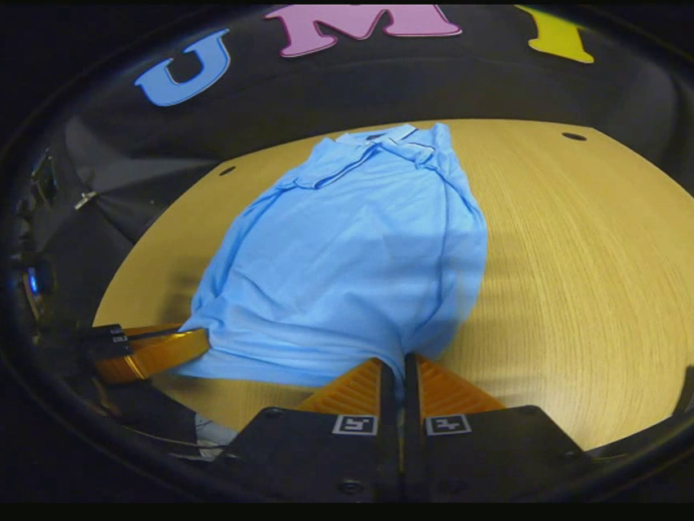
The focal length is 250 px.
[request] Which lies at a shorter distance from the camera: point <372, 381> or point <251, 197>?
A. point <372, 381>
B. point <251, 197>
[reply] A
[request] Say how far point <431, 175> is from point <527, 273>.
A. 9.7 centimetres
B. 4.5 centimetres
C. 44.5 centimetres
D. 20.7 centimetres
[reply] D
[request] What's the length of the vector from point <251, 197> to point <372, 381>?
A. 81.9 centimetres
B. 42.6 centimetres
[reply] B
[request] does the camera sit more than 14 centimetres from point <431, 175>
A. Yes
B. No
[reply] A
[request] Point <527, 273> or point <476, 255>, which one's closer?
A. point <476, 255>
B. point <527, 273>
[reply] B
